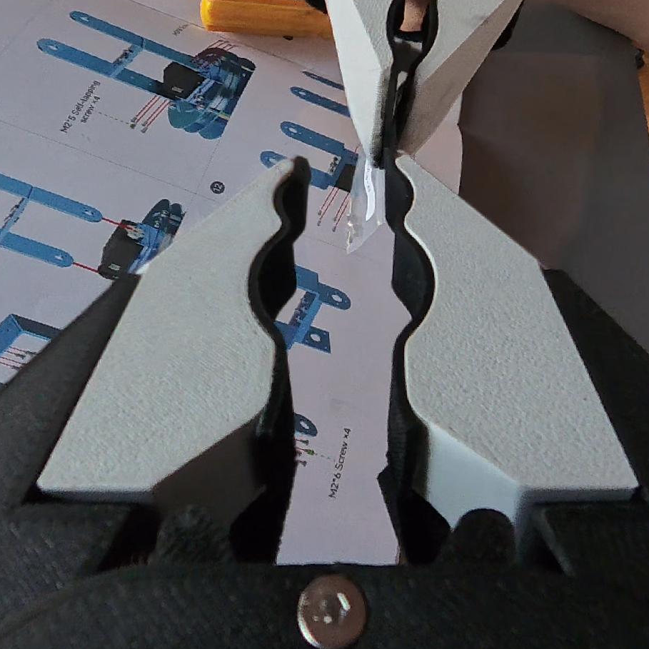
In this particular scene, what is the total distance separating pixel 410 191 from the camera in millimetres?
113

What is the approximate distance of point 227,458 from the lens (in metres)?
0.074

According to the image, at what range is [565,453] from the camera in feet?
0.230

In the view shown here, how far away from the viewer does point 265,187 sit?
0.374ft

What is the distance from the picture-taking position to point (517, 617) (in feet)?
0.181

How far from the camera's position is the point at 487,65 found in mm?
301

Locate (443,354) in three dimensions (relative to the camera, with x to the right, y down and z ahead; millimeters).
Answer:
(17, 3, 81)

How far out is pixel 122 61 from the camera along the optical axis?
21.9 centimetres

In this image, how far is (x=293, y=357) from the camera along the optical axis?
203 mm

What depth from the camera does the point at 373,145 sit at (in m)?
0.150
